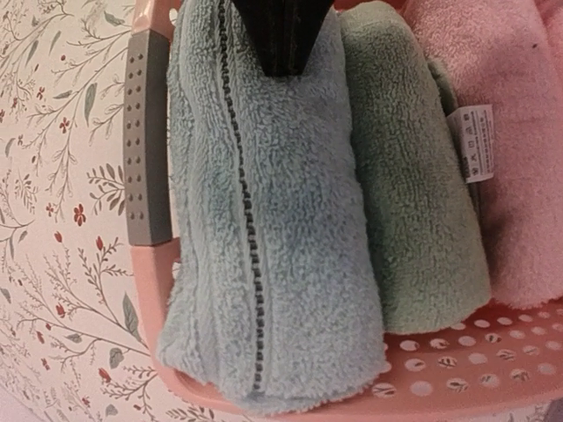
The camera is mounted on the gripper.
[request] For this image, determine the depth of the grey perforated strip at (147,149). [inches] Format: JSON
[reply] {"estimate_in": 3.7}
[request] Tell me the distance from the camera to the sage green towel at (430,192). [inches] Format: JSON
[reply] {"estimate_in": 3.9}
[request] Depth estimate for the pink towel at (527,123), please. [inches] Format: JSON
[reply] {"estimate_in": 3.7}
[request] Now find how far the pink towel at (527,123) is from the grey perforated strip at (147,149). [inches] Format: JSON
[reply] {"estimate_in": 5.9}
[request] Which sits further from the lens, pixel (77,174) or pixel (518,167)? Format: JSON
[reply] {"estimate": "pixel (77,174)"}
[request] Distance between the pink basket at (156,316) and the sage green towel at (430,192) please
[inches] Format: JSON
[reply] {"estimate_in": 4.2}
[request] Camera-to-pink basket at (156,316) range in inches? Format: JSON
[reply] {"estimate_in": 3.7}
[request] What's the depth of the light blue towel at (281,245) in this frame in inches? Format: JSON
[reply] {"estimate_in": 3.3}
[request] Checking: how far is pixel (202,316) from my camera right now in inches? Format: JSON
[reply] {"estimate_in": 3.4}
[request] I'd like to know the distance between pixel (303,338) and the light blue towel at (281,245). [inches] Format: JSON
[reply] {"estimate_in": 1.1}
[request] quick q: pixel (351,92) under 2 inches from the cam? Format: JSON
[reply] {"estimate": false}
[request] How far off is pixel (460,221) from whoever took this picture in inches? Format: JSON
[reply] {"estimate_in": 3.9}
